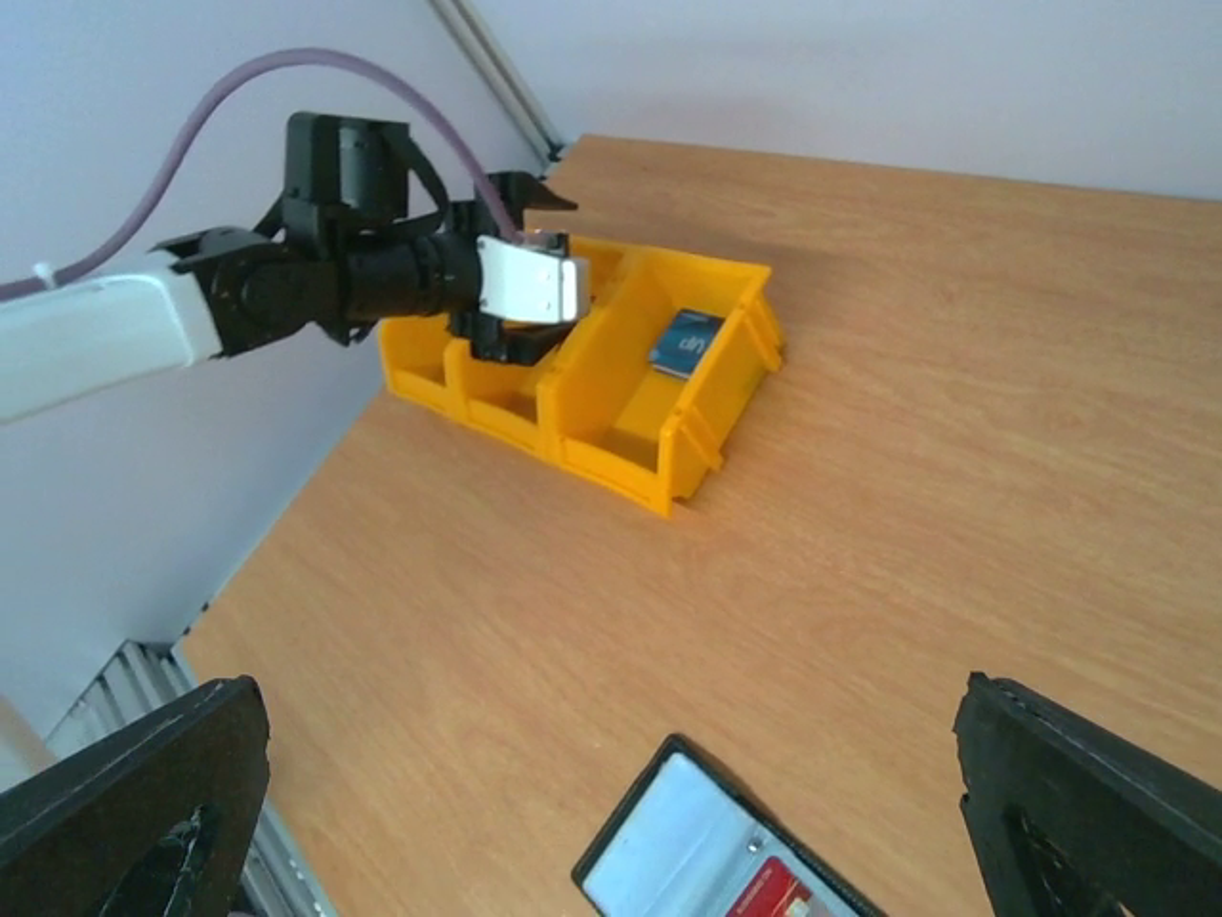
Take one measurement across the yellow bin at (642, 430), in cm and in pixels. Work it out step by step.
Actual size ≈ 18.1 cm
Edge pixels: (532, 451), (625, 244)
Size in pixels = √((625 - 532)² + (451 - 244)²) = 227 px
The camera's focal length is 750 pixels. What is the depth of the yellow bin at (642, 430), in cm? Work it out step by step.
Depth = focal length · actual size / size in pixels = 750 · 18.1 / 227 = 59.8 cm
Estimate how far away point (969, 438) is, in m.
0.466
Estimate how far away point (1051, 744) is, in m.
0.074
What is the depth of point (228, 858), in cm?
8.6
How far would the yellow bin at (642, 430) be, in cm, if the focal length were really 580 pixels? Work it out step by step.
Depth = focal length · actual size / size in pixels = 580 · 18.1 / 227 = 46.2 cm
